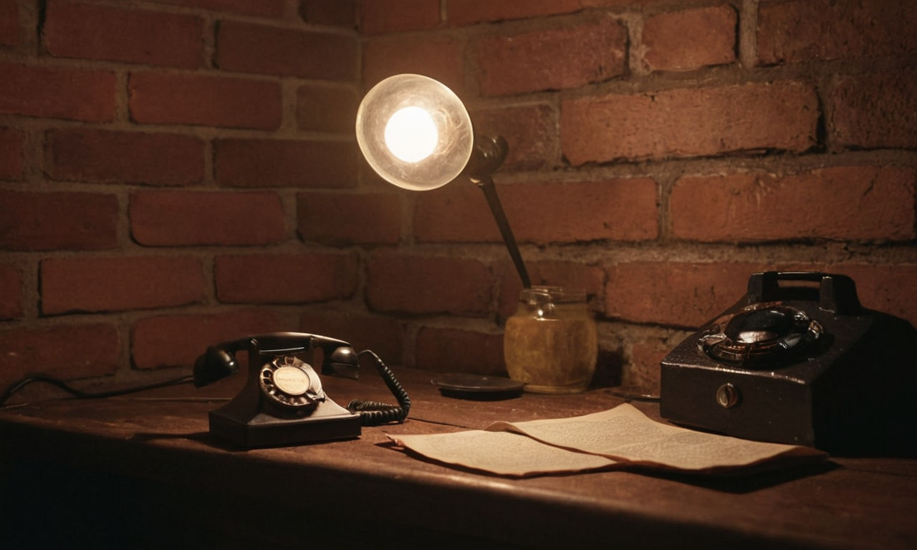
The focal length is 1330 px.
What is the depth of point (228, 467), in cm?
108.6
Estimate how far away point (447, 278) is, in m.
1.529
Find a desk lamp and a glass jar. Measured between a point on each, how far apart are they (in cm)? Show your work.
Desk lamp: pixel (430, 144), depth ≈ 129.0 cm
Glass jar: pixel (551, 341), depth ≈ 132.5 cm
Difference across the image ≈ 22.7 cm
Depth difference = 132.5 - 129.0 = 3.5 cm
Straight-line distance = √(difference across the image² + depth difference²) = √(22.7² + 3.5²) = 23.0 cm
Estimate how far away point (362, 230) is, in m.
1.585
